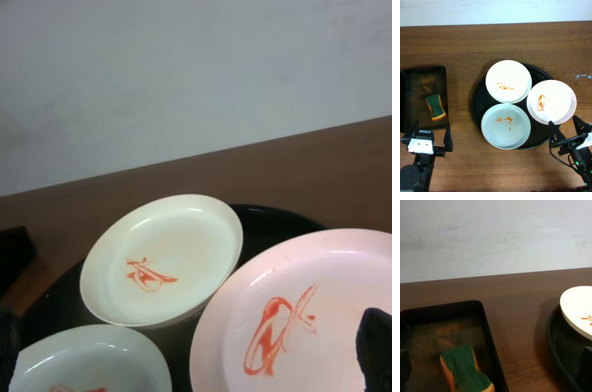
Question: Is the blue-green plate @ column 91, row 365 left or right of the gripper, and by how much?
Answer: To be in line with the blue-green plate @ column 91, row 365, the fingertips should slide 0.08 m to the left.

Question: Depth estimate for the blue-green plate @ column 91, row 365, please.
Answer: The distance from the camera to the blue-green plate @ column 91, row 365 comes out to 0.31 m.

